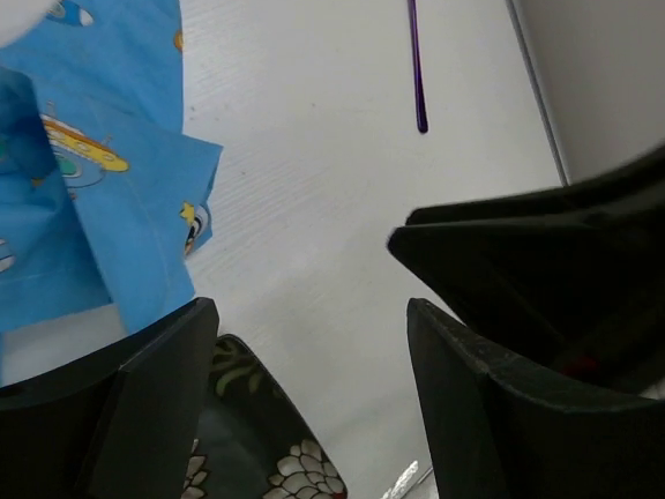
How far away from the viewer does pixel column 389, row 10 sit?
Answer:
16.8 inches from the camera.
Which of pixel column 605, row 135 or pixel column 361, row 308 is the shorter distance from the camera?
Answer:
Pixel column 361, row 308 is nearer the lens.
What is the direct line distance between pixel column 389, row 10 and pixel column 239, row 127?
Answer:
Somewhere around 7.7 inches.
